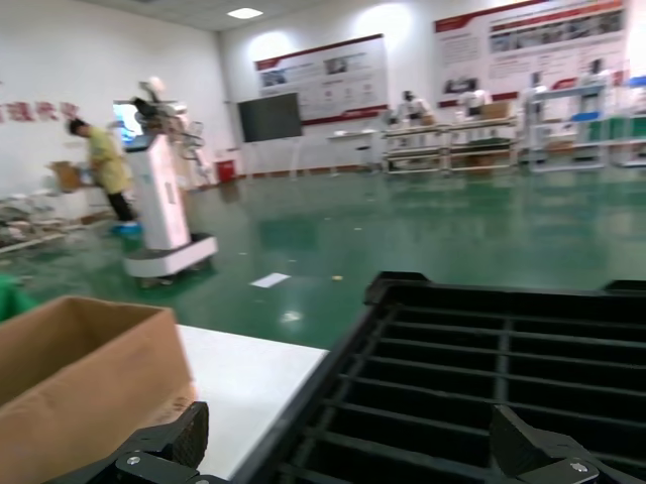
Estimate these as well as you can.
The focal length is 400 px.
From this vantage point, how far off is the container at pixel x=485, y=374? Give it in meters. 0.38
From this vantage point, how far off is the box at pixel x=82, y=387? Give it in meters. 0.43
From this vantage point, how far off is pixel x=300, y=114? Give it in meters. 7.25
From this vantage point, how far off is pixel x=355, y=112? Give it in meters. 6.89
